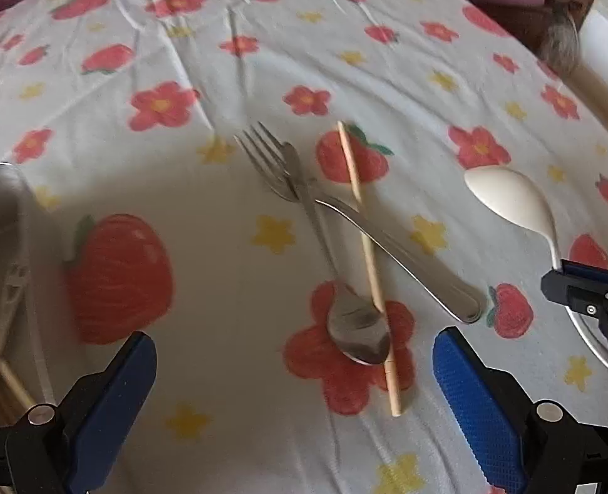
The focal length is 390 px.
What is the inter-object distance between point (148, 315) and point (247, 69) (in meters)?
0.21

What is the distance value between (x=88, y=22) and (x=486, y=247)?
0.44m

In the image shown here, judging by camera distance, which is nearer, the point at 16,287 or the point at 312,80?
the point at 16,287

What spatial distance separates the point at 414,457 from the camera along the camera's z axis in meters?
0.16

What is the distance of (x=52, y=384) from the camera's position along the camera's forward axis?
4.58 inches

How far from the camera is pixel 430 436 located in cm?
17.0

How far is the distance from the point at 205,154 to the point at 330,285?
0.384 feet

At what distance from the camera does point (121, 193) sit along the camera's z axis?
0.22 m

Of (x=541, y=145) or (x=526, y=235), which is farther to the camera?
(x=541, y=145)

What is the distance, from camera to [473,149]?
0.27 meters

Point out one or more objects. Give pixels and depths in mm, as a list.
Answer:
- spoon [355,324]: 184 mm

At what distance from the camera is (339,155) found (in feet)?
0.82

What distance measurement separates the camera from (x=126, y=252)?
202 mm

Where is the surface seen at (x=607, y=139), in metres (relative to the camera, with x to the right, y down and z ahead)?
(0.329, -0.111, 0.309)

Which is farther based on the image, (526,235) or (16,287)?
(526,235)

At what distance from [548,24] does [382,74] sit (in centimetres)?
150.0

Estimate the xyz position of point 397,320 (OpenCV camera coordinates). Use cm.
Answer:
(5.0, 3.9, 19.9)

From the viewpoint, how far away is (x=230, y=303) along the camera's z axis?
0.20 m
